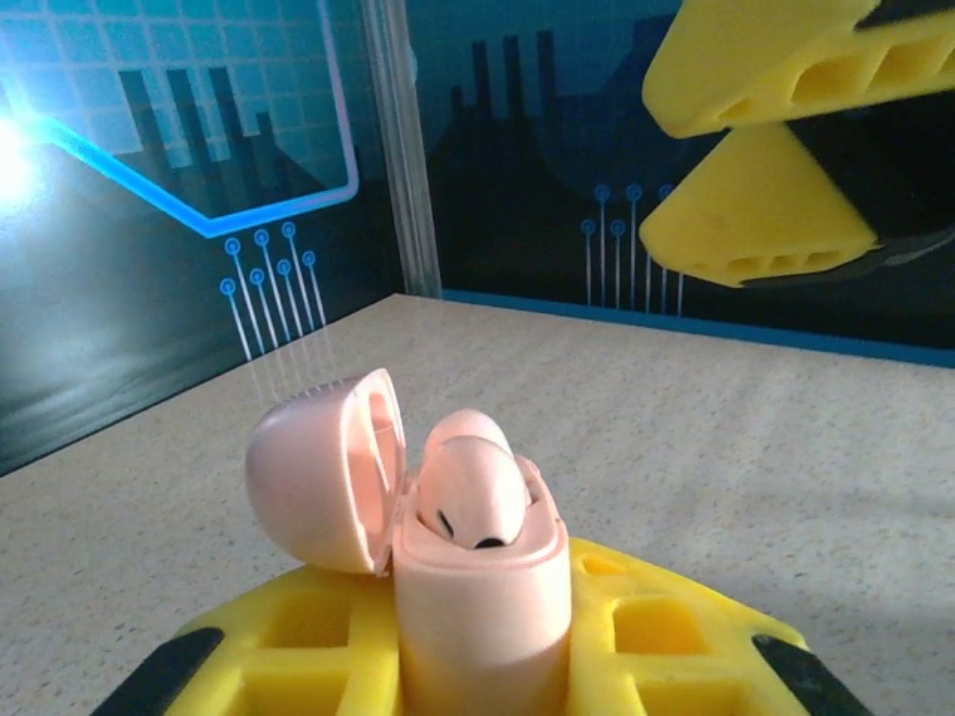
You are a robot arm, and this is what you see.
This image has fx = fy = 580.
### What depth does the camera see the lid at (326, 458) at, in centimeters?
Approximately 6.1 centimeters.

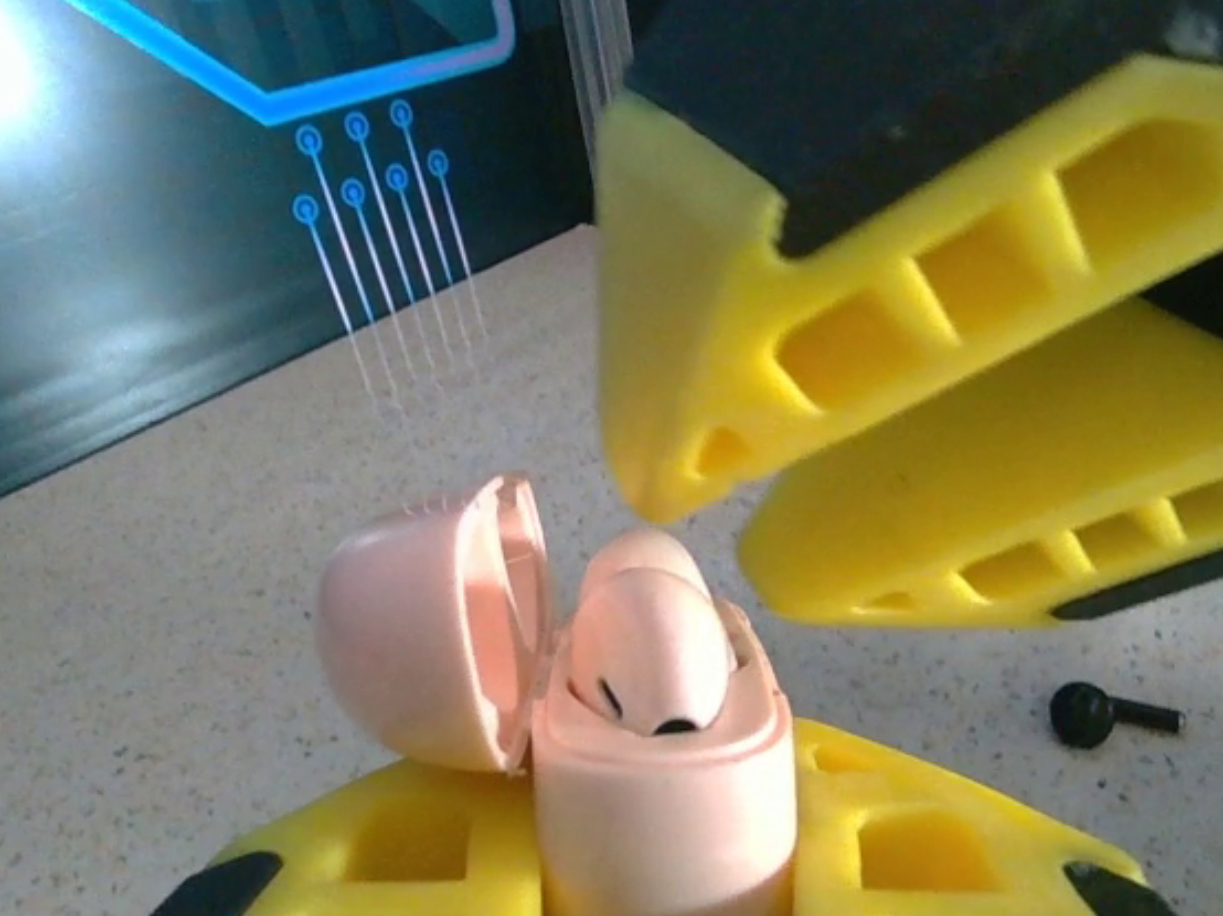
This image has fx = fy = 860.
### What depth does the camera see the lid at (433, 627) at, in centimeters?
Approximately 5.9 centimeters.

